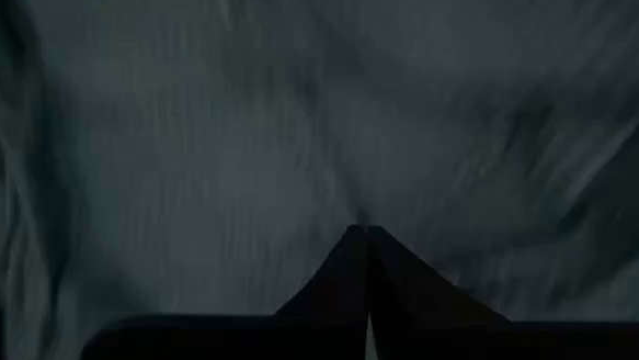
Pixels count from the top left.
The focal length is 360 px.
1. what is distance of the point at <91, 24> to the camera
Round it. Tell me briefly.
Estimated at 23 cm.
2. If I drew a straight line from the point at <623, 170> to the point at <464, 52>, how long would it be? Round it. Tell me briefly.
Looks like 8 cm.
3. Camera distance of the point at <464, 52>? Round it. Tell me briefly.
Around 15 cm.
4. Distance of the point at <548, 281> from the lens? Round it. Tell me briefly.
About 15 cm.
